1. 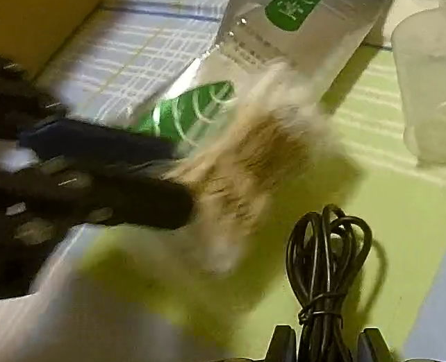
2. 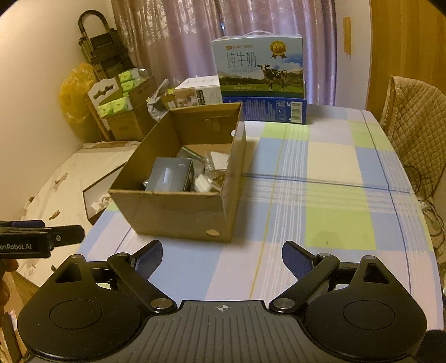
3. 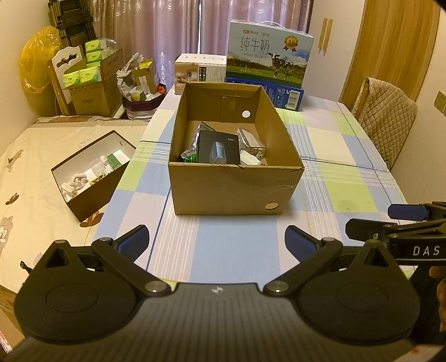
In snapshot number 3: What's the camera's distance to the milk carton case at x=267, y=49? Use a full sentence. The milk carton case at x=267, y=49 lies at roughly 56.4 cm from the camera.
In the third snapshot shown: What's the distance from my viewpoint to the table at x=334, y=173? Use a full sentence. The camera sees the table at x=334, y=173 at a depth of 49.7 cm.
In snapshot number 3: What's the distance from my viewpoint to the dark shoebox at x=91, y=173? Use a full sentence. Judging by eye, the dark shoebox at x=91, y=173 is 78.2 cm from the camera.
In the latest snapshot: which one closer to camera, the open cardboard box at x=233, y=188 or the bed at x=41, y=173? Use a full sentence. Between the open cardboard box at x=233, y=188 and the bed at x=41, y=173, the one more in the foreground is the open cardboard box.
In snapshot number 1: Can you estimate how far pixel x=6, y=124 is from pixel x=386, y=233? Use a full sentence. distance from pixel x=386, y=233 to pixel x=6, y=124 is roughly 14.6 cm
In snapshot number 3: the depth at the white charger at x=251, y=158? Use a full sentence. The camera is separated from the white charger at x=251, y=158 by 41.2 cm.
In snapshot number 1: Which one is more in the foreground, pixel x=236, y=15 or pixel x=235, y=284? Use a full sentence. Between pixel x=236, y=15 and pixel x=235, y=284, the one more in the foreground is pixel x=235, y=284.
